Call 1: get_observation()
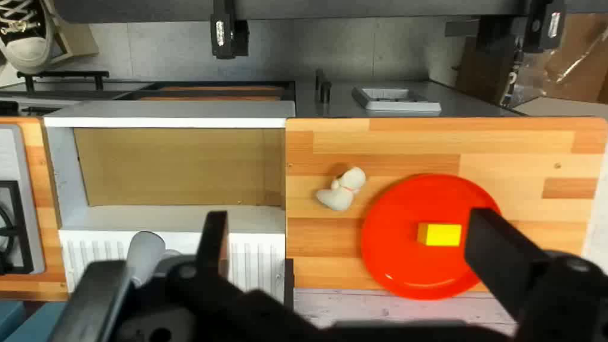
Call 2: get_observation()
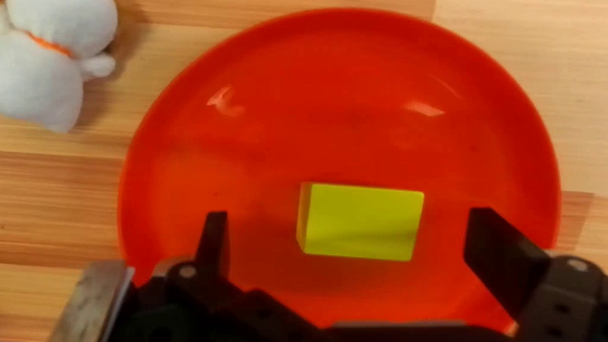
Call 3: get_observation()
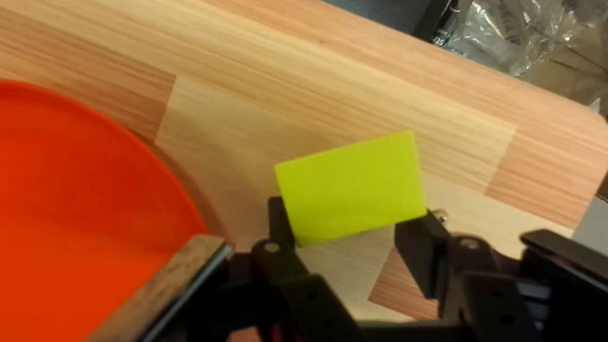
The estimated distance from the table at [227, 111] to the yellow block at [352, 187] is 0.069m.
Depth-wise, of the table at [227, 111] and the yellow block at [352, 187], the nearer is the yellow block.
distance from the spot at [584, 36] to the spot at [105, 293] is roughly 0.899m
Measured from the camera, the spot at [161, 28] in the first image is 1.132m away.
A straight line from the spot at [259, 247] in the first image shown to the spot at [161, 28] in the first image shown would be 0.766m long.
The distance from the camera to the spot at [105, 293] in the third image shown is 0.191m.
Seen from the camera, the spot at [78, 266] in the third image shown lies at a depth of 0.189m.
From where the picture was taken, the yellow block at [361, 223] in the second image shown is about 0.201m away.
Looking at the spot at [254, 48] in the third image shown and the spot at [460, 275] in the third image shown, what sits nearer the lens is the spot at [460, 275] in the third image shown.
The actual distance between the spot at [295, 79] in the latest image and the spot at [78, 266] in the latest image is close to 0.126m.
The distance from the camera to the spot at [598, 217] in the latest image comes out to 0.472m.
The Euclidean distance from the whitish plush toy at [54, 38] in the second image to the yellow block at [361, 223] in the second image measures 0.147m.
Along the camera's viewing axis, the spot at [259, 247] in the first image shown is 0.623m out.
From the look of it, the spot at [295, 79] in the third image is 0.183m from the camera.
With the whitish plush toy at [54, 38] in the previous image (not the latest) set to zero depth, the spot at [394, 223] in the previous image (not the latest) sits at 0.040m.
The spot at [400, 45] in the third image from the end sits 1.140m from the camera.
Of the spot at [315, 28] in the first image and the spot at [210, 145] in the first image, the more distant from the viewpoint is the spot at [315, 28] in the first image.
